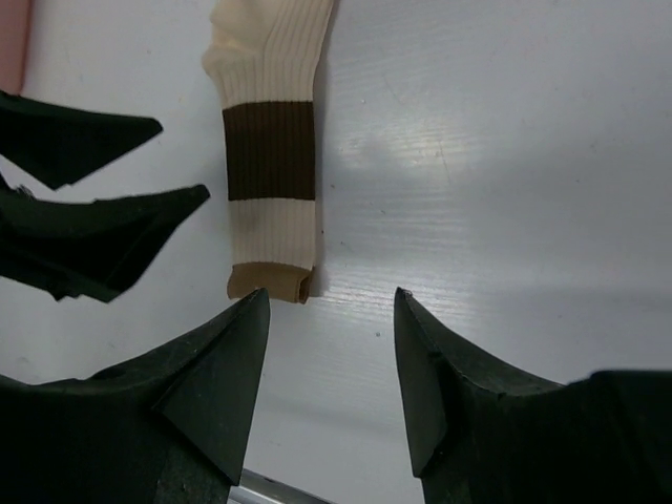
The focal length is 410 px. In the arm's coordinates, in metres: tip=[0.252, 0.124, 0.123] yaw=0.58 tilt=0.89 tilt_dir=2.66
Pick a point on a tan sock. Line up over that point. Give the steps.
Tan sock: at (263, 55)
Going straight down, the gripper lands at: (436, 259)
Offset right in the picture ≈ -0.126 m
Offset up in the picture ≈ 0.135 m
Picture right, in the arm's axes = (cos(yaw), sin(yaw)) = (cos(0.58), sin(0.58)) = (0.836, 0.548)
Picture up, in the arm's axes = (-sin(yaw), cos(yaw)) = (-0.548, 0.836)
Move = offset right × picture right + offset up × picture up = -0.126 × (0.836, 0.548) + 0.135 × (-0.548, 0.836) = (-0.179, 0.044) m
New position = tip + move = (0.252, 0.124) + (-0.179, 0.044) = (0.073, 0.168) m
Length of the move = √((-0.179)² + 0.044²) = 0.184 m
Lined up before the move (within 0.02 m)? 0.184 ≥ 0.02, so no
